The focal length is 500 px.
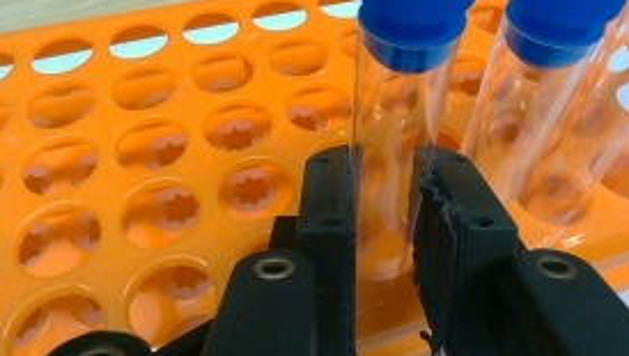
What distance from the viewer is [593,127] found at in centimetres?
8.5

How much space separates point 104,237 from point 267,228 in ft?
0.122

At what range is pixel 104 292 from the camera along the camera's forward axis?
0.107 m

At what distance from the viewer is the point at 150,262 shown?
0.111 m

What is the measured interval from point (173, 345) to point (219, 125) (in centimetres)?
7.9

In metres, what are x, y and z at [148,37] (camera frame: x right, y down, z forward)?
(-0.054, -0.046, 0.165)

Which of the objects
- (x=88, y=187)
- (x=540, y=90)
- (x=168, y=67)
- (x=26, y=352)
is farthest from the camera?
(x=168, y=67)

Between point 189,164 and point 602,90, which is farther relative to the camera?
point 189,164

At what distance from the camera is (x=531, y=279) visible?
0.067 m

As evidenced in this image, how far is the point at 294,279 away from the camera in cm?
6.9

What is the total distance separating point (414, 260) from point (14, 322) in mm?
82

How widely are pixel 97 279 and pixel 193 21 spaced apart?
9.2cm

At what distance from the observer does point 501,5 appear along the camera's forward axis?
0.547 feet

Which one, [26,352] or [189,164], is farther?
[189,164]

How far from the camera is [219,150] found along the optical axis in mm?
130

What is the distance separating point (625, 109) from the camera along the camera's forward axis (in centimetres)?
8.3

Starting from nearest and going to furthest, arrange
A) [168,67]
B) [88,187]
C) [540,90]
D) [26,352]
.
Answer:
1. [540,90]
2. [26,352]
3. [88,187]
4. [168,67]

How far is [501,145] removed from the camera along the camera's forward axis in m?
0.078

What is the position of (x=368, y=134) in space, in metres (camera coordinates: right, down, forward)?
(0.008, -0.006, 0.070)

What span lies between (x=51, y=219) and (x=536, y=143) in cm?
10.9

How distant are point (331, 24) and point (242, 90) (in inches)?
1.58

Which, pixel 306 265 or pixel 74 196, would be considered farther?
pixel 74 196

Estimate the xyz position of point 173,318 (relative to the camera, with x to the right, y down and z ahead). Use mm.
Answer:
(-29, 29, 104)
